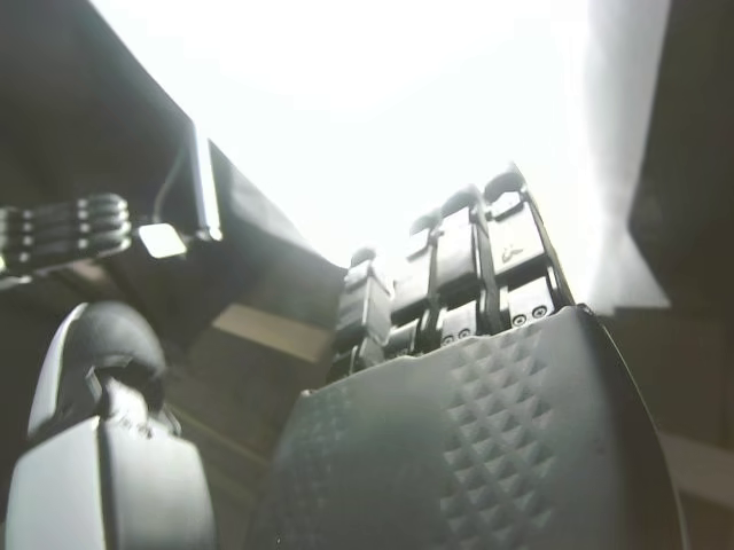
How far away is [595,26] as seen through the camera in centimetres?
29.0

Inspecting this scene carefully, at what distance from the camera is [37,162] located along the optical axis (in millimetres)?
576

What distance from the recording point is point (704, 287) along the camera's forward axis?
494mm

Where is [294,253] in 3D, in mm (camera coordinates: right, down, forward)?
(-206, -82, 791)

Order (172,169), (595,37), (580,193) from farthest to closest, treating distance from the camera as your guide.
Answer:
1. (172,169)
2. (580,193)
3. (595,37)

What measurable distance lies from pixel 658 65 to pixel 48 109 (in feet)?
2.587

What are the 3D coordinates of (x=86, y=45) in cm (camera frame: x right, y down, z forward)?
(-41.4, -33.5, 49.7)

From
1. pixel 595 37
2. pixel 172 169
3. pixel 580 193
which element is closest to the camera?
pixel 595 37

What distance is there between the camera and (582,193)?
42.5 centimetres

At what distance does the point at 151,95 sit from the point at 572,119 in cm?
56.8

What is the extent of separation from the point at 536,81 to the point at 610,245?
246 millimetres

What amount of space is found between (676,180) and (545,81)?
18.6 centimetres

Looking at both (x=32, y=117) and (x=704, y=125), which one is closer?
(x=704, y=125)

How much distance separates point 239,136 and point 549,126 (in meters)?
0.429

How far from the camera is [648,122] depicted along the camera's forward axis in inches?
13.81

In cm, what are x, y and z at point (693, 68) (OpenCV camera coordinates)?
(25.2, -18.9, 30.9)

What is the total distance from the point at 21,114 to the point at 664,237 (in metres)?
0.923

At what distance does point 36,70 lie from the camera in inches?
20.88

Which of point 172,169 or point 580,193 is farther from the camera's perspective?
point 172,169

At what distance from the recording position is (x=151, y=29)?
46.5 cm

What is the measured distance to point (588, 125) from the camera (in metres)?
0.359

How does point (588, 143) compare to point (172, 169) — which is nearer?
point (588, 143)

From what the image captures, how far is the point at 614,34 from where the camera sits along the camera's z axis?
0.293 metres
